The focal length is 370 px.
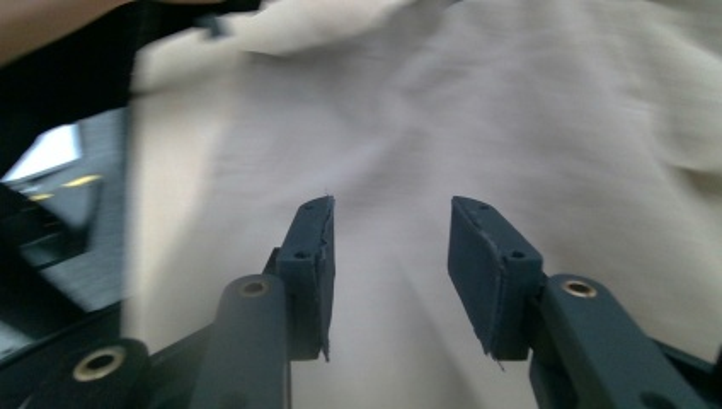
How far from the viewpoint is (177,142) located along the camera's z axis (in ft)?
0.780

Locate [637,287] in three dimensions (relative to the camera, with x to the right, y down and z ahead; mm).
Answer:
(107, 31, 140)

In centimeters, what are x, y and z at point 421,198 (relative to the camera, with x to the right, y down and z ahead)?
(3.1, -0.3, 18.4)

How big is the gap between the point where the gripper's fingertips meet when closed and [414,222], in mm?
65

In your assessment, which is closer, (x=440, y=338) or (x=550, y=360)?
(x=550, y=360)

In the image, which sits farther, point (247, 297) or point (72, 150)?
point (72, 150)

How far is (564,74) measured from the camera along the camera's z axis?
0.218m

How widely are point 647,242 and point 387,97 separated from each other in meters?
0.155

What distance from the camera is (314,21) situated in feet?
1.009

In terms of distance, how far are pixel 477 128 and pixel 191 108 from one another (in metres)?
0.193

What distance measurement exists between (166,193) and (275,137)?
0.232 ft

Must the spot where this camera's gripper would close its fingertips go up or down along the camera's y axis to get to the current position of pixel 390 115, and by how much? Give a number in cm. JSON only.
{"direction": "up", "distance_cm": 6.3}

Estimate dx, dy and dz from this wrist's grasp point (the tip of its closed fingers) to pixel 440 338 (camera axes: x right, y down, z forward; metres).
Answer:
(0.022, 0.042, 0.028)

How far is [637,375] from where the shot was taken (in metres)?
0.050

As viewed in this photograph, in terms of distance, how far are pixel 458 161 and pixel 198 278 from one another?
0.142 metres

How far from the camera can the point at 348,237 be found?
0.176 meters

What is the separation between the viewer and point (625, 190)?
0.544ft

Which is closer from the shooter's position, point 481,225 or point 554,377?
point 554,377

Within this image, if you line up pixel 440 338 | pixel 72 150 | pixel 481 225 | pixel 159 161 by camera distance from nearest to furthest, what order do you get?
pixel 481 225, pixel 440 338, pixel 159 161, pixel 72 150

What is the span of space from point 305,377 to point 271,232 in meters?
0.071

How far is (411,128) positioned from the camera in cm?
21.4

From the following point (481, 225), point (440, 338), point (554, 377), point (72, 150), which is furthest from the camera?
point (72, 150)

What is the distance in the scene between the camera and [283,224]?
18.5 cm

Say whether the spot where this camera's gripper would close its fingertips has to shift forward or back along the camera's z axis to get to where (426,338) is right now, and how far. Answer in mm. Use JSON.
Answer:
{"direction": "forward", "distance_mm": 28}

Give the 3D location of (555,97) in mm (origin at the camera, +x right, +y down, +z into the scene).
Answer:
(111, -61, 208)

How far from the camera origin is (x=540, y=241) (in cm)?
15.9

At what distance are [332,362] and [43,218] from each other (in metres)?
1.541
